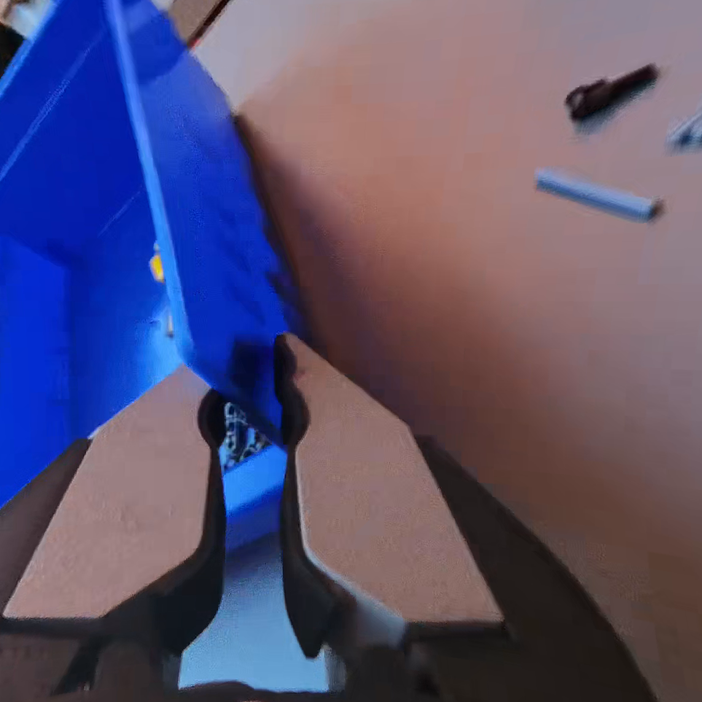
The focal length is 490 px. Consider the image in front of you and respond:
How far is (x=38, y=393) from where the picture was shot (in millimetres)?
284

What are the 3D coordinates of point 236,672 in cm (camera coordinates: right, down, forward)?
(-4.4, 12.2, 17.5)

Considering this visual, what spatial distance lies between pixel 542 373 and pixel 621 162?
0.240 ft

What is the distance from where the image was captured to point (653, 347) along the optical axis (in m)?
0.16

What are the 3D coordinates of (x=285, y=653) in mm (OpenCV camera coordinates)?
(-24, 109, 169)

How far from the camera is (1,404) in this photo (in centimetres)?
26.0

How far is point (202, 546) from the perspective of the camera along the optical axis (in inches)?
2.69

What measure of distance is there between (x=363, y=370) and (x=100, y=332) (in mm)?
203

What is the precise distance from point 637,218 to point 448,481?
0.12 metres

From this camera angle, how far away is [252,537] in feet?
0.55

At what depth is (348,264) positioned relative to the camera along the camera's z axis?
225 mm

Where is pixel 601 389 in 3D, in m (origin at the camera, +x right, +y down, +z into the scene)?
(0.069, 0.012, 0.157)

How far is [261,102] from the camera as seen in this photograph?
312 millimetres

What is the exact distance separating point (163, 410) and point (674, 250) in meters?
0.15

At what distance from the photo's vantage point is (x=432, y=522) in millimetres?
80

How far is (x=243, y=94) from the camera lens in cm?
32.9
